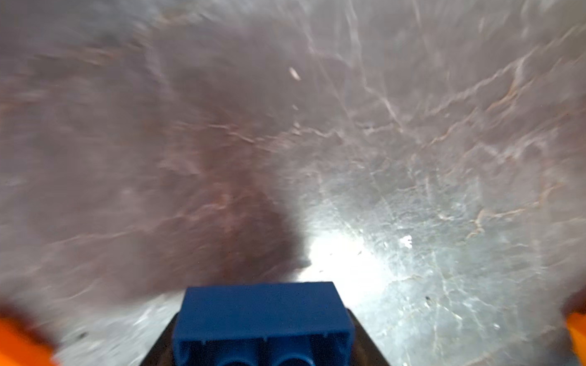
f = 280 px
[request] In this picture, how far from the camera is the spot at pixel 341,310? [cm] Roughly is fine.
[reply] 8 centimeters
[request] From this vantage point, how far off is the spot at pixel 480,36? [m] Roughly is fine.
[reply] 0.11 meters
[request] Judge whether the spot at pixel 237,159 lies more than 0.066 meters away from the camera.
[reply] yes
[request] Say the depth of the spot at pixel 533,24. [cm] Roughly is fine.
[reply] 11 centimeters
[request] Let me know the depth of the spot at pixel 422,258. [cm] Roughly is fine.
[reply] 13 centimeters
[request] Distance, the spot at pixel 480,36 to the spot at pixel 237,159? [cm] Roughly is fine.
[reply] 10 centimeters
